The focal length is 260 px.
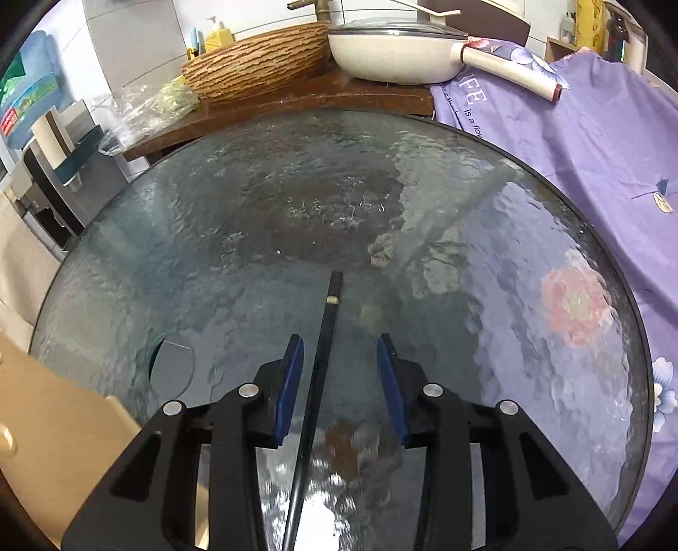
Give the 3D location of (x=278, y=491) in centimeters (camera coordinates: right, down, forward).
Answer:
(-3.3, 11.8, 10.2)

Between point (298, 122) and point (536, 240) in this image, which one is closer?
point (536, 240)

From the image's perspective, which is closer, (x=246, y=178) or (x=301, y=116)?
(x=246, y=178)

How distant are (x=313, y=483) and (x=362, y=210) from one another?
0.640 ft

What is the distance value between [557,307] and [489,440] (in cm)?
13.6

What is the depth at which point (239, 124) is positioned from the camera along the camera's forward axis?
0.374 metres

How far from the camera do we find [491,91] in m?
0.310

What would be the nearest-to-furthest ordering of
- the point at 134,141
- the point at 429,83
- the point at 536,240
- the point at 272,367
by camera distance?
the point at 272,367, the point at 536,240, the point at 429,83, the point at 134,141

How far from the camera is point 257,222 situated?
216mm

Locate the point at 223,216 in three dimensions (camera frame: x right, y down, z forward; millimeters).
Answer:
(-111, -55, 230)

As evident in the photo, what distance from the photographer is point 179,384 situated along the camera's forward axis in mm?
141

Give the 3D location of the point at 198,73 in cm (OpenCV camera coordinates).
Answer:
(-29.6, -42.4, 36.9)

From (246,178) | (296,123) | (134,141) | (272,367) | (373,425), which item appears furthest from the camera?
(134,141)

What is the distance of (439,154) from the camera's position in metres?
0.249

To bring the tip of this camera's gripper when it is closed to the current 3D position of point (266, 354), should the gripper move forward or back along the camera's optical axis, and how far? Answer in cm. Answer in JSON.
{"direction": "forward", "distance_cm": 2.1}

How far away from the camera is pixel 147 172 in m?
0.346

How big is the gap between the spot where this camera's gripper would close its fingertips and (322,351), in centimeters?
2.3

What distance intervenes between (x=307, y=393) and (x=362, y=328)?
50 millimetres

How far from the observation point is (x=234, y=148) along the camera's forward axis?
31.6 cm

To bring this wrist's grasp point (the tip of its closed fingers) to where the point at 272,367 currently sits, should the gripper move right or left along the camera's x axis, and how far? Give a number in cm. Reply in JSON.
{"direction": "left", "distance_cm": 2.6}

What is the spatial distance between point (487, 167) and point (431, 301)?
0.181 metres

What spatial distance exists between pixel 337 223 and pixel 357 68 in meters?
0.386

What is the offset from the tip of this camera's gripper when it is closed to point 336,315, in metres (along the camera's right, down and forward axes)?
(-0.003, -0.011, 0.030)

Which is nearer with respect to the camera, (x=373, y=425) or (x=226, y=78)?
(x=373, y=425)

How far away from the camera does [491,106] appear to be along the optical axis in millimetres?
322

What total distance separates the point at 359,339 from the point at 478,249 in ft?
0.362

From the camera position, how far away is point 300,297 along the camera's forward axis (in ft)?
0.557
